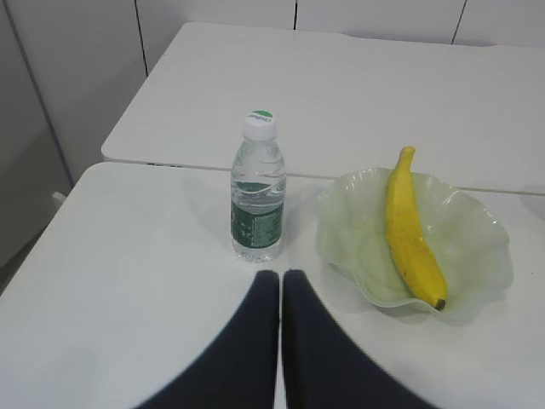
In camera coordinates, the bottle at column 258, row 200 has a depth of 41.7 centimeters.
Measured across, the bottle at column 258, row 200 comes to 5.5 centimeters.
